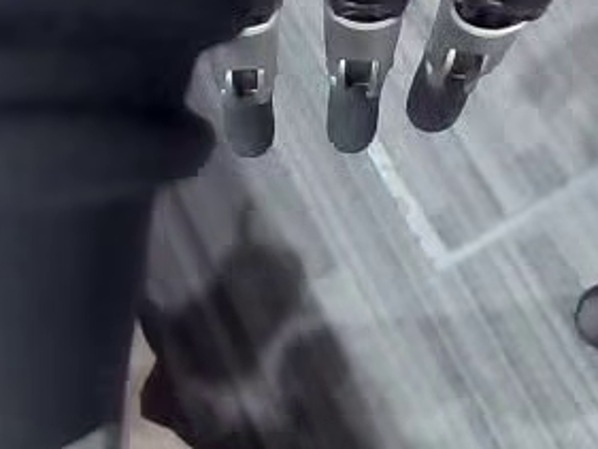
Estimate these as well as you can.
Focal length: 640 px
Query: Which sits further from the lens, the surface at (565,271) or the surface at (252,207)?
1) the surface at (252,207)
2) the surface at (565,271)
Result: 1)
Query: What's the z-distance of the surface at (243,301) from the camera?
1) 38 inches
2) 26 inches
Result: 2)
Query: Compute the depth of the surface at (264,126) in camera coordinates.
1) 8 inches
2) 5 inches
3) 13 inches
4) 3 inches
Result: 1)
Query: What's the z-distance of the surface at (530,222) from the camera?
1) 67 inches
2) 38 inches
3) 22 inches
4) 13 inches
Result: 3)
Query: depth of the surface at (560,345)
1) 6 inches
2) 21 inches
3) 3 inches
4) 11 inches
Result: 2)
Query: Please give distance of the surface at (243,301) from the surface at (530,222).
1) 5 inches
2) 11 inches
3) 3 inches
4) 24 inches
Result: 2)
